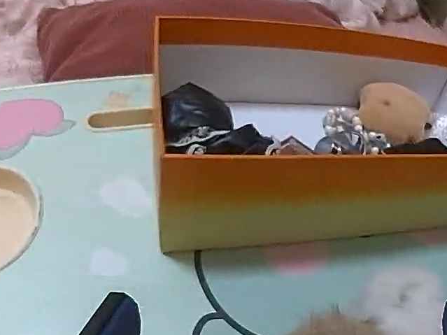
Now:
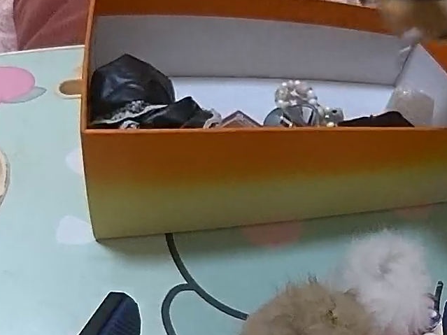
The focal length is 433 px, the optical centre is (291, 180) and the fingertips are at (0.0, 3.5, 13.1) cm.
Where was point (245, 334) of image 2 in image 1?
out of view
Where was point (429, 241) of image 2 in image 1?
[446, 267]
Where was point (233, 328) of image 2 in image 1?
out of view
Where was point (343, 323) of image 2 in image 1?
out of view
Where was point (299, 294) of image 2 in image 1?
[322, 324]
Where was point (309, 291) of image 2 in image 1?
[332, 321]
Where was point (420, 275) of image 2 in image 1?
[437, 303]
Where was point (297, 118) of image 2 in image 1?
[345, 144]
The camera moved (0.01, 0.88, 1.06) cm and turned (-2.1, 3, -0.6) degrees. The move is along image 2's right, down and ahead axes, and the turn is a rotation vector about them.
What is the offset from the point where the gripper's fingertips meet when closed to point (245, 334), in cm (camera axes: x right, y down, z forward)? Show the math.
In image 1: out of view, so can't triangulate
Depth by eye ~ 15.5 cm
Right of the camera ~ -1.7 cm
Down from the camera ~ 5.8 cm
From the fingertips = (right, down, depth) - fingertips = (-1.7, 5.8, 15.5) - (0.0, 3.5, 13.1) = (-1.7, 2.3, 2.4) cm
Between the fingers? no
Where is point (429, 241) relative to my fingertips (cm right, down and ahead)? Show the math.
In image 1: (446, 267)
Lens distortion: too large to triangulate
Depth by eye ~ 24.3 cm
Right of the camera ~ 8.1 cm
Down from the camera ~ 3.6 cm
From the fingertips = (right, down, depth) - fingertips = (8.1, 3.6, 24.3) - (0.0, 3.5, 13.1) = (8.1, 0.1, 11.2) cm
Between the fingers? no
